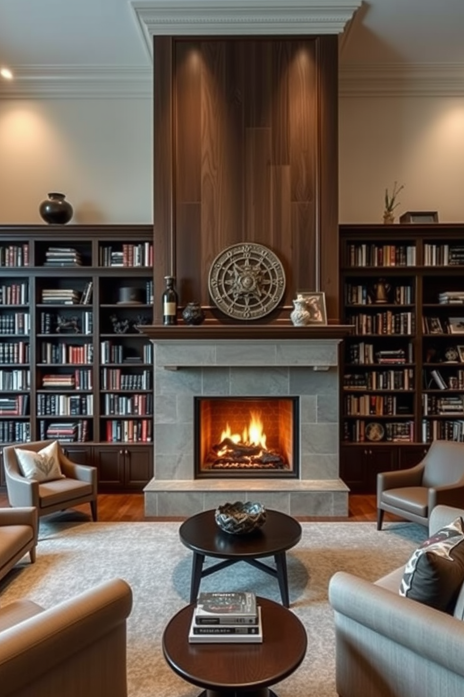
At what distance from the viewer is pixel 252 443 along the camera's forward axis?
15.1 feet

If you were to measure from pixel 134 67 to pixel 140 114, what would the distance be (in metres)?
0.47

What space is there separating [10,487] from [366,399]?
3610 mm

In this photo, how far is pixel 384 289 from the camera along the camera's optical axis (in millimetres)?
4726

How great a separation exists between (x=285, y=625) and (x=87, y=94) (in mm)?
5637

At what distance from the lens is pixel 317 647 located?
2223mm

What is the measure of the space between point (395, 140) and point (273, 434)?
146 inches

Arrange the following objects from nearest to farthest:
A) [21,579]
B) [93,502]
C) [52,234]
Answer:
[21,579] < [93,502] < [52,234]

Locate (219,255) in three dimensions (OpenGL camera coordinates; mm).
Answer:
(-123, 896, -4181)

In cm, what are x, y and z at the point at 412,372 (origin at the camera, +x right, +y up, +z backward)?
(202, -27, -473)

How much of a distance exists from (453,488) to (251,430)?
2037 millimetres

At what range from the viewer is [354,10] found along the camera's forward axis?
3.97 meters

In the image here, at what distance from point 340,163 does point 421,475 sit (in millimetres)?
3571

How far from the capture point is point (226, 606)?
1.73 metres

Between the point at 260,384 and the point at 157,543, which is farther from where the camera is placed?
the point at 260,384

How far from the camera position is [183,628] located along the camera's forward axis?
173 cm

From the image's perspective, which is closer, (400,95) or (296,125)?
(296,125)

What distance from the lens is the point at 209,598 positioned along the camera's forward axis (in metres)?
1.79

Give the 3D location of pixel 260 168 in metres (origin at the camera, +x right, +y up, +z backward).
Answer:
(0.28, 1.74, -4.19)

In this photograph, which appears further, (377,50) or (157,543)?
(377,50)

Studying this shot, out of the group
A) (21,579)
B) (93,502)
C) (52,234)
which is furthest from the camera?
(52,234)

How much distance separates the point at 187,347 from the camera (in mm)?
4113

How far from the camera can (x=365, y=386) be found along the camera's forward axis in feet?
15.6
